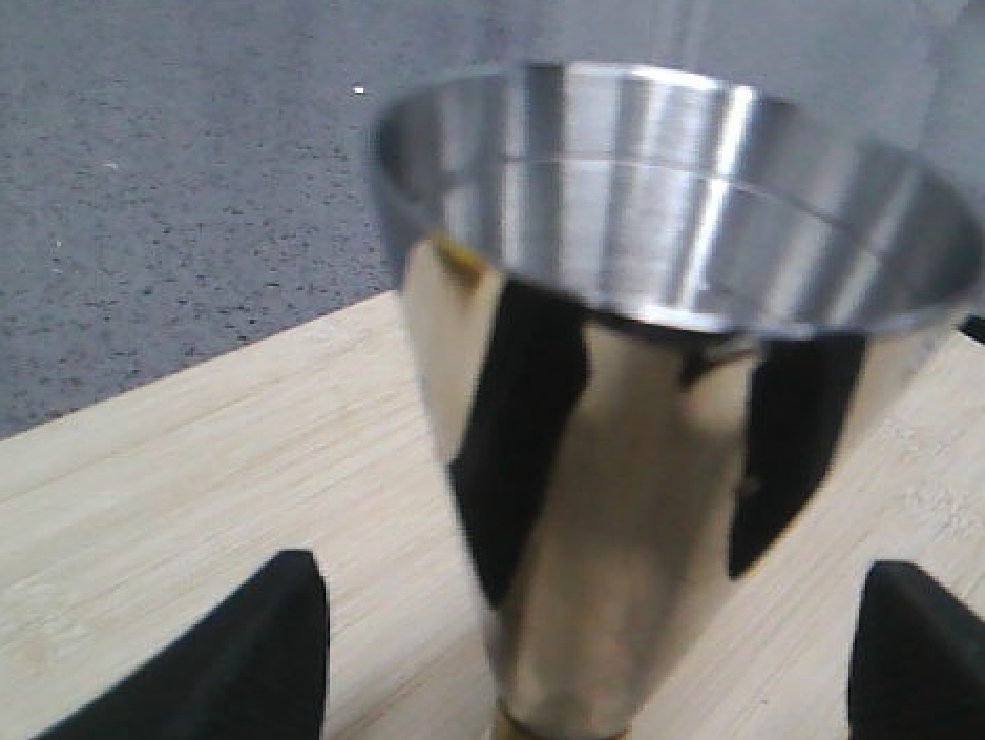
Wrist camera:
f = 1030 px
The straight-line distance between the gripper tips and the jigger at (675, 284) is 4.2 centimetres.
